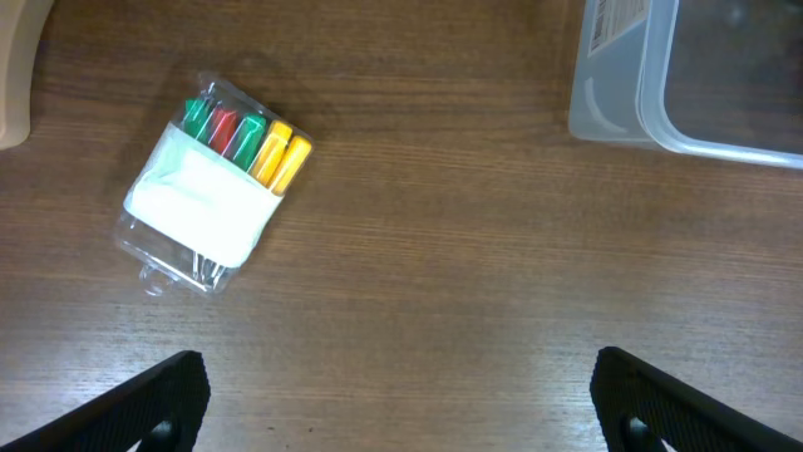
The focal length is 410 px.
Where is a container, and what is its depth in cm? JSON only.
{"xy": [205, 196], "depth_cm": 21.6}
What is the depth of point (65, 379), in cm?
26.1
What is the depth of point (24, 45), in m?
0.22
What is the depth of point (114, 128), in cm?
24.0
